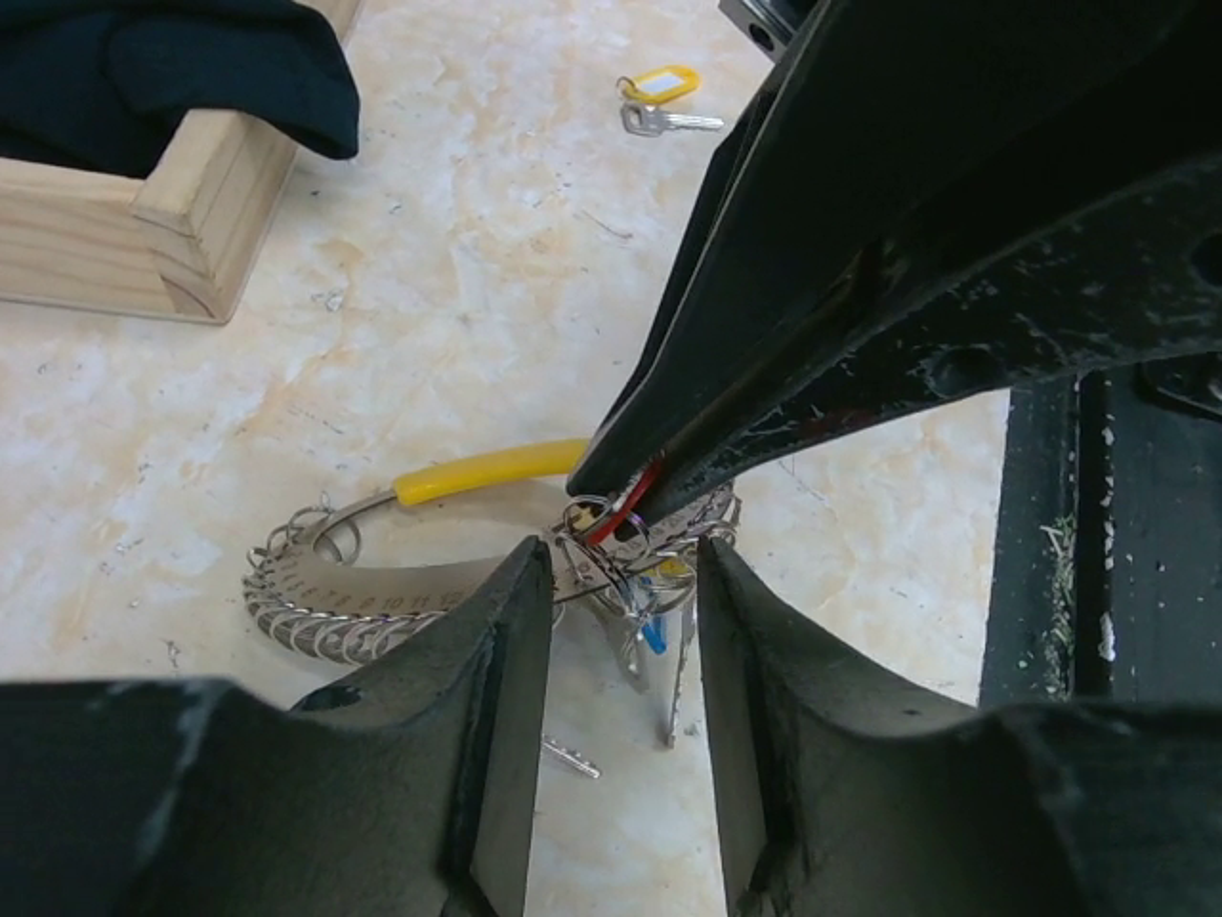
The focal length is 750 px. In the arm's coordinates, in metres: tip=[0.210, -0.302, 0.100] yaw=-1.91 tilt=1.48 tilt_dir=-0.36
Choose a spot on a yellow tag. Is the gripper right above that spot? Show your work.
Yellow tag: at (659, 86)
Going straight down, the gripper lands at: (625, 555)
Error right in the picture: about 0.026 m
Error up in the picture: about 0.314 m
Picture right, in the arm's axes = (cos(yaw), sin(yaw)) = (cos(-1.91), sin(-1.91)) = (-0.333, -0.943)
Picture up, in the arm's axes = (-sin(yaw), cos(yaw)) = (0.943, -0.333)
Move = error right * picture right + error up * picture up = 0.026 * (-0.333, -0.943) + 0.314 * (0.943, -0.333) = (0.287, -0.129) m
Goal = tip + move = (0.210, -0.302) + (0.287, -0.129) = (0.497, -0.431) m
Distance to move = sqrt(0.287^2 + (-0.129)^2) = 0.315 m
Lined up (within 0.02 m)? 0.315 >= 0.02, so no
